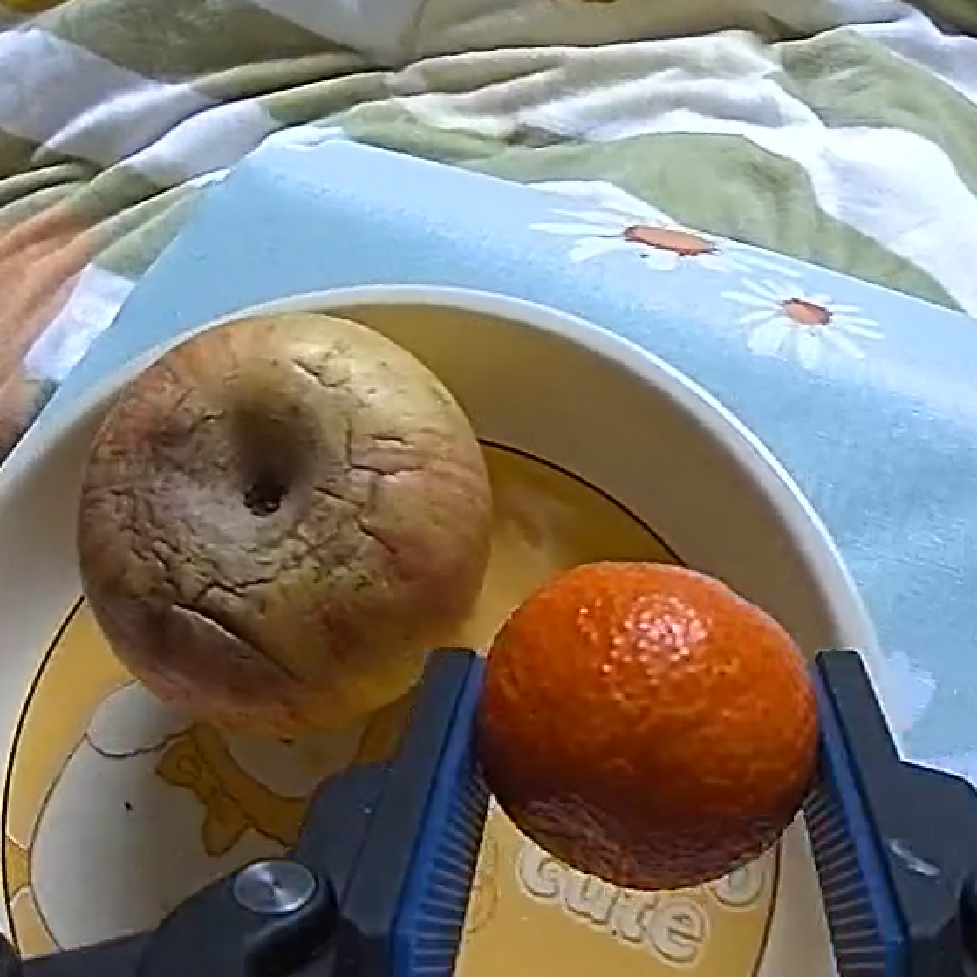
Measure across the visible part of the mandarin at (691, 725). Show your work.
True size: about 3.4 cm
Opposite edges: (478, 725), (815, 725)
Size in the image = 815 - 478 = 337 px
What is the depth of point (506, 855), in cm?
17.9
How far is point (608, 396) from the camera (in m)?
0.20
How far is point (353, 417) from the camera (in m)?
0.16
